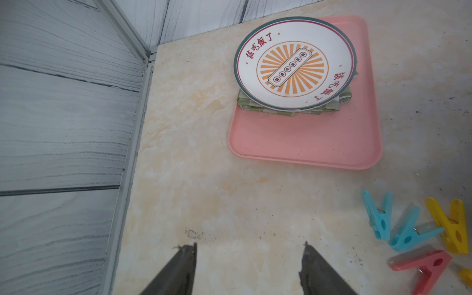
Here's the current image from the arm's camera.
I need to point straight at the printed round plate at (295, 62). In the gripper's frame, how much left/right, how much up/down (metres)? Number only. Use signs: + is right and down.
(0.097, -0.093)

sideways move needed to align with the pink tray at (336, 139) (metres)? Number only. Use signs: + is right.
0.141

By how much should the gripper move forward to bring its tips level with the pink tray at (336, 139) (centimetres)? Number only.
16.5

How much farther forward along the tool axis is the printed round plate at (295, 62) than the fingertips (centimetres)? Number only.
26.8

